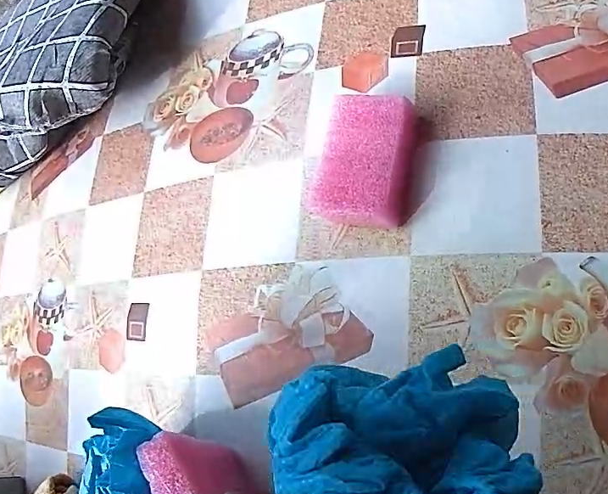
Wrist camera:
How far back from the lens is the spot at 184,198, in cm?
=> It's 34.5 cm away.
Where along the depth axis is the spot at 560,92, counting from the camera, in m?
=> About 0.245 m.
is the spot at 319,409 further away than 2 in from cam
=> yep
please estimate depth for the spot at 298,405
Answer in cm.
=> It's 10.6 cm away.
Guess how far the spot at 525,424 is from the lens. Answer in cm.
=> 21.0 cm, roughly.
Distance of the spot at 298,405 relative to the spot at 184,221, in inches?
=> Estimated: 9.9 in.
